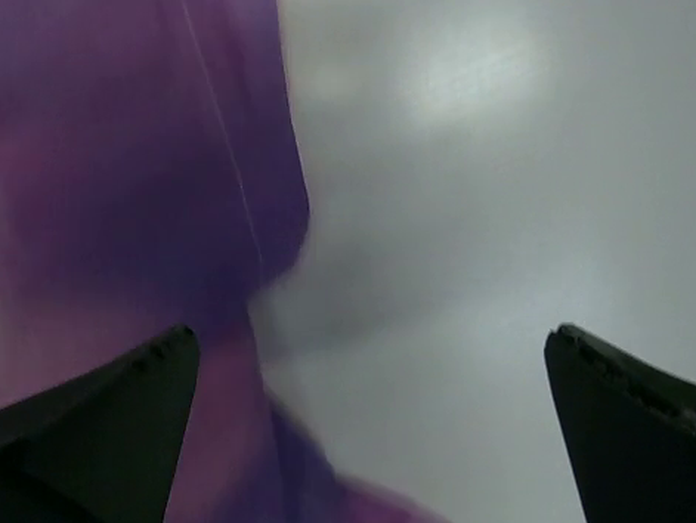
### Compared with the fabric at <77, 154>, is the point at <308, 319> closer to the camera? (yes/no)
No

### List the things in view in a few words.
Purple and pink fabric, pale grey surface, two dark gripper fingers

### If I drew a straight line from the point at <36, 409> to the point at <157, 513>, how long would it be?
Somewhere around 4 cm.

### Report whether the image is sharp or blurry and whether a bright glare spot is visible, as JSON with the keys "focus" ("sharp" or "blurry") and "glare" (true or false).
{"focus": "blurry", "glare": true}

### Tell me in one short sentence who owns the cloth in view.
I can't tell from the photo who owns the cloth.

### At what distance from the camera does the point at <640, 494> appear?
Close to 10 cm.

### distance from the fabric at <77, 154> to the point at <529, 293>?
~24 cm

